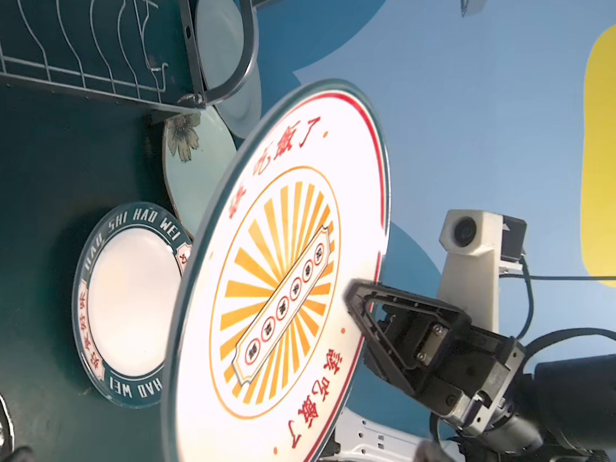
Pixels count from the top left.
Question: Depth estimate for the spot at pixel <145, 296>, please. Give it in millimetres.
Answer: Depth: 374 millimetres.

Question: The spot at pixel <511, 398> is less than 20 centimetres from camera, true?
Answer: No

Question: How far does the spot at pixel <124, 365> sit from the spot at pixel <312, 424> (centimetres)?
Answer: ~21.4 centimetres

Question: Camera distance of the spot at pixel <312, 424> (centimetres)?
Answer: About 22.6 centimetres from the camera.

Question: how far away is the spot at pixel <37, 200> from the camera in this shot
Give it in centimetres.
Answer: 26.4 centimetres from the camera.

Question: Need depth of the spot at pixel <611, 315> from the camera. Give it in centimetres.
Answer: It's 70.0 centimetres away.

